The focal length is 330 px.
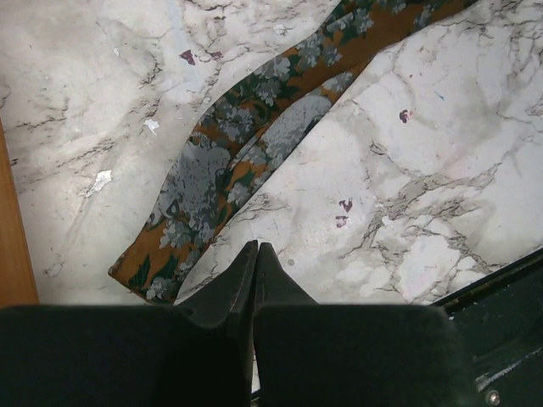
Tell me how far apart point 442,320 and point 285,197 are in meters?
0.181

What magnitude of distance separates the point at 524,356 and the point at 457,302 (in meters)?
0.084

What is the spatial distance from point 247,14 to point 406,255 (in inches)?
7.69

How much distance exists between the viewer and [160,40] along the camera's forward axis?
0.626 feet

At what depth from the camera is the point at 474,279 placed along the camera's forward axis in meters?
0.260

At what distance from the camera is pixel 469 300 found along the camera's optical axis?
0.850ft

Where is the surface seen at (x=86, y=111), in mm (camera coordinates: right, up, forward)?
(-103, 53, 180)

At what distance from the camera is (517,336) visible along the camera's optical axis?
0.896 feet

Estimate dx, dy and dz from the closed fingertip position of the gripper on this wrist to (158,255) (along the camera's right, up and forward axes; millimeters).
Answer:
(-58, -8, 36)

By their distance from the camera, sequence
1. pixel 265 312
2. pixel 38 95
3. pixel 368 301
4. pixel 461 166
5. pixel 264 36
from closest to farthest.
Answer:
pixel 265 312 < pixel 38 95 < pixel 264 36 < pixel 368 301 < pixel 461 166

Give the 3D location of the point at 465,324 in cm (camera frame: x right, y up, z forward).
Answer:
(15.0, -9.2, 25.8)

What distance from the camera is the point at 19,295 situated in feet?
0.512

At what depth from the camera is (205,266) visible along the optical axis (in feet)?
0.656

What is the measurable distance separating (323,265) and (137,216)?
121 millimetres

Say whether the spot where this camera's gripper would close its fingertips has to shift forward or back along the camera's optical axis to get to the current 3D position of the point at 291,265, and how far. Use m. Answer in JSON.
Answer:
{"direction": "forward", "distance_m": 0.067}

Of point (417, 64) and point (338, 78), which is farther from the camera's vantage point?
point (417, 64)

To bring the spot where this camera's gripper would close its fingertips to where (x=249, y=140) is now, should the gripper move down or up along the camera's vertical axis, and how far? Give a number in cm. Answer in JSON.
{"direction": "up", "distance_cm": 6.0}

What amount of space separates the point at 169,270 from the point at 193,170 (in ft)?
0.190

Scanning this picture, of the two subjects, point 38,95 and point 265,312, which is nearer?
point 265,312

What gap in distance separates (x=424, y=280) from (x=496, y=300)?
0.247 feet

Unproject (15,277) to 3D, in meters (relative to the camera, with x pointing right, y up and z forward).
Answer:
(-0.122, -0.033, 0.155)

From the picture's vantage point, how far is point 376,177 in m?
0.233

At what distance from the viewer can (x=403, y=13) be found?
0.226 m

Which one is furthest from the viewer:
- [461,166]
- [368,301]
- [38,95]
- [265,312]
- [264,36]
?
[461,166]

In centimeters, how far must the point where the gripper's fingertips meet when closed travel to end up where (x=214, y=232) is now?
5.8

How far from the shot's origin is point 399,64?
0.778ft

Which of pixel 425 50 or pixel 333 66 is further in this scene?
pixel 425 50
